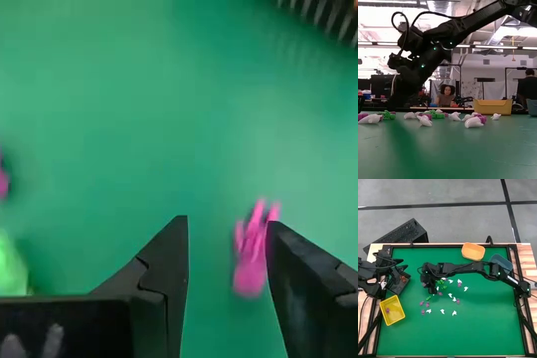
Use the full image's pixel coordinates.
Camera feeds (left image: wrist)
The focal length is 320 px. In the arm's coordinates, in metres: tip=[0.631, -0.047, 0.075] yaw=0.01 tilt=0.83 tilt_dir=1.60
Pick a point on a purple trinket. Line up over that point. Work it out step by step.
Purple trinket: at (251, 250)
Where the gripper would land: (224, 257)
Gap right in the picture ~ 0.012 m
Gap up in the picture ~ 0.003 m
Picture right, in the arm's axes = (cos(yaw), sin(yaw)) = (cos(0.01), sin(0.01)) = (1.000, 0.010)
Picture up, in the arm's axes = (-sin(yaw), cos(yaw)) = (-0.010, 1.000)
Move = gap right * picture right + gap up * picture up = 0.012 * (1.000, 0.010) + 0.003 * (-0.010, 1.000) = (0.012, 0.003) m
New position = tip + move = (0.631, -0.047) + (0.012, 0.003) = (0.643, -0.044) m
Distance to move = sqrt(0.012**2 + 0.003**2) = 0.012 m
Lined up before moving (within 0.02 m)? 0.012 < 0.02, so yes
